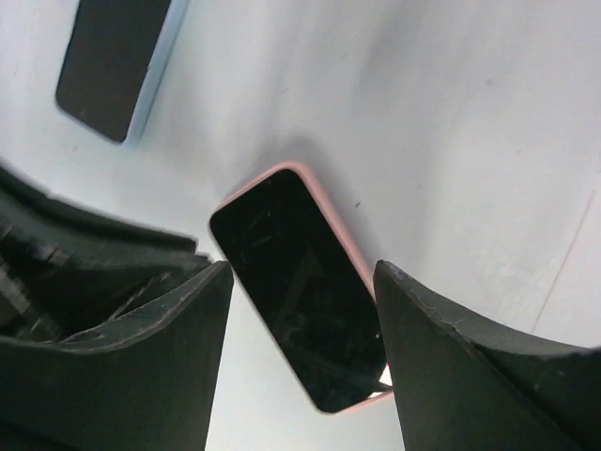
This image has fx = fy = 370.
> camera distance: the spot at x=37, y=163 less than the spot at x=287, y=132?
(A) Yes
(B) No
(B)
> Is it the case that the spot at x=192, y=274 lies farther from the camera than the spot at x=34, y=304?
(A) Yes
(B) No
(A)
> Is the spot at x=335, y=145 more distant from the camera than 100 mm?
(A) No
(B) Yes
(B)
> I'd like the distance from the camera to the spot at x=140, y=286.
(A) 174 mm
(B) 91 mm
(C) 333 mm
(D) 635 mm
(A)
> How far does the camera sit from the spot at x=435, y=286?
(A) 208 mm
(B) 390 mm
(C) 731 mm
(D) 1372 mm
(A)
> What distance separates the spot at x=435, y=286 from the spot at x=140, y=286?
(A) 106 mm
(B) 73 mm
(C) 156 mm
(C)
